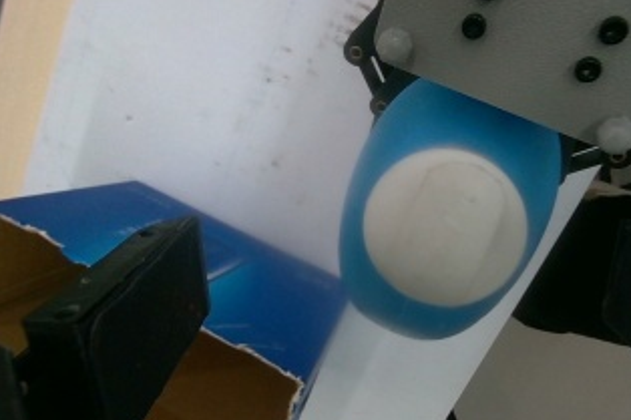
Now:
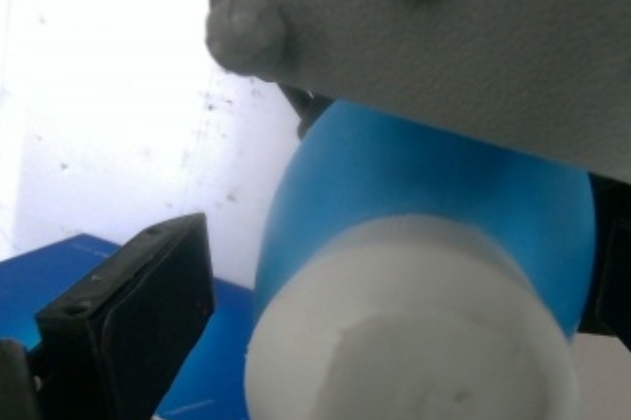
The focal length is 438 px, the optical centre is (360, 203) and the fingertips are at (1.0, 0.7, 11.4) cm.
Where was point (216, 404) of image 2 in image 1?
[250, 328]
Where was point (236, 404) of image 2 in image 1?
[265, 330]
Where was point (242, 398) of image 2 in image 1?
[272, 328]
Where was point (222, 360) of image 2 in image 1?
[255, 297]
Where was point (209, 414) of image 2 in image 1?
[245, 334]
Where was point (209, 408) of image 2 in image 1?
[245, 330]
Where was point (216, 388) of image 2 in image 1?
[250, 316]
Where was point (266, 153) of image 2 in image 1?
[312, 127]
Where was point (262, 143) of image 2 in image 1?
[309, 118]
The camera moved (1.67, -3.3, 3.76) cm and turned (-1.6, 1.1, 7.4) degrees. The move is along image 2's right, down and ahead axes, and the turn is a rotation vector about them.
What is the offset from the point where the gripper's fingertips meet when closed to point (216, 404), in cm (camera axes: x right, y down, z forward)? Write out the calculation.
Same point in image 1: (250, 328)
Lens distortion: small
With the camera's turn undone = (250, 328) rotated by (1.6, -1.1, -7.4) degrees = (258, 329)
Shift in y = 329 - 404 = -75 px
Pixels from centre = 329 - 203 = 126 px
Depth = (focal length * move down - pixels from centre * move ahead) / shift = (438 * (-3.3) - 126 * 3.76) / (-75) = (-1445.4 - 473.76) / (-75) = -1919.16 / (-75) = 25.6 cm
Right of the camera ≈ -8.5 cm
Down from the camera ≈ 11.9 cm
Offset = (right, down, depth) - fingertips = (-8.5, 11.9, 25.6) - (1.0, 0.7, 11.4) = (-9.5, 11.2, 14.2) cm
Would closing now pinch that exact spot? no
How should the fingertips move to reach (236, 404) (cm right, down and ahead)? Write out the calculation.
Same point in image 1: (265, 330)
Lens distortion: small
With the camera's turn undone = (265, 330) rotated by (1.6, -1.1, -7.4) degrees = (273, 329)
Shift in y = 329 - 404 = -75 px
Pixels from centre = 329 - 203 = 126 px
Depth = (focal length * move down - pixels from centre * move ahead) / shift = (438 * (-3.3) - 126 * 3.76) / (-75) = (-1445.4 - 473.76) / (-75) = -1919.16 / (-75) = 25.6 cm
Right of the camera ≈ -7.3 cm
Down from the camera ≈ 11.9 cm
Offset = (right, down, depth) - fingertips = (-7.3, 11.9, 25.6) - (1.0, 0.7, 11.4) = (-8.3, 11.2, 14.2) cm
Would closing now pinch that exact spot? no
